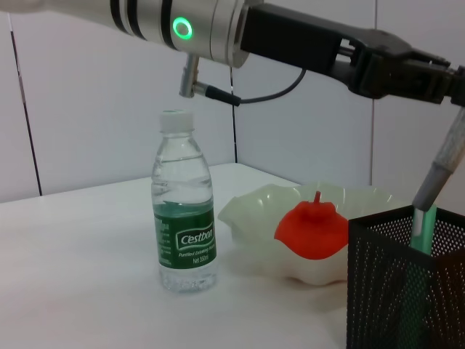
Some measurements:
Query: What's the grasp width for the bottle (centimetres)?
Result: 5.7
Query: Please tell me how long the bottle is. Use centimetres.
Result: 17.6
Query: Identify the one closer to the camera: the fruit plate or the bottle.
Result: bottle
